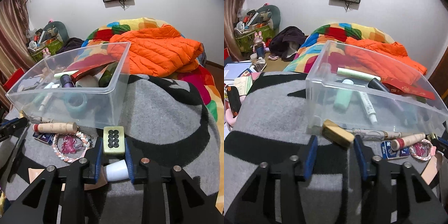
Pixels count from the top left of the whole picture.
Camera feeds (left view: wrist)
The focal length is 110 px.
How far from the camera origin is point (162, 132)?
130 millimetres

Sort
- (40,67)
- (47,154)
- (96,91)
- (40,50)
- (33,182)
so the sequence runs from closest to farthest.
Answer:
(33,182)
(96,91)
(47,154)
(40,67)
(40,50)

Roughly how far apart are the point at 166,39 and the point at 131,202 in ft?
1.916

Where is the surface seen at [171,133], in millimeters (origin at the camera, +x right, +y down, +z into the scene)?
(80, 28, 126)

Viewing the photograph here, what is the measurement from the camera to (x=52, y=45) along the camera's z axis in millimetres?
1243

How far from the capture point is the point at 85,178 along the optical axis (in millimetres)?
63

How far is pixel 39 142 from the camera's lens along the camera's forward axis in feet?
0.479

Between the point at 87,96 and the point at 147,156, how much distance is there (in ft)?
0.309

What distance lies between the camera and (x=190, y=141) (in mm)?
110

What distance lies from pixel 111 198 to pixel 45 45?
6.193 feet

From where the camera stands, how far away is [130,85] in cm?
19.5

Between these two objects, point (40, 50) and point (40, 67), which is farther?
point (40, 50)

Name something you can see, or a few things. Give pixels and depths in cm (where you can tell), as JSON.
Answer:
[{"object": "wooden cylinder", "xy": [57, 127], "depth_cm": 13.5}, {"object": "clear plastic bin", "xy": [97, 96]}, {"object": "green mahjong tile", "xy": [114, 140], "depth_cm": 11.7}, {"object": "orange jacket", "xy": [156, 50], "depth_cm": 33.7}, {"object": "pink charm", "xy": [70, 145], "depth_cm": 13.2}, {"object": "white-capped beige tube", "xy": [116, 169], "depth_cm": 9.3}]

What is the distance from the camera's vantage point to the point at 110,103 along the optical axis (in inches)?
3.98

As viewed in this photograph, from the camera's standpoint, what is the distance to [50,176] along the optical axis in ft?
0.179

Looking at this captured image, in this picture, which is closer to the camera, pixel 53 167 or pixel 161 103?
pixel 53 167

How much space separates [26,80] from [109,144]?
265 mm

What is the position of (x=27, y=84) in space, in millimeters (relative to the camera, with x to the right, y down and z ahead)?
(-221, -74, 209)
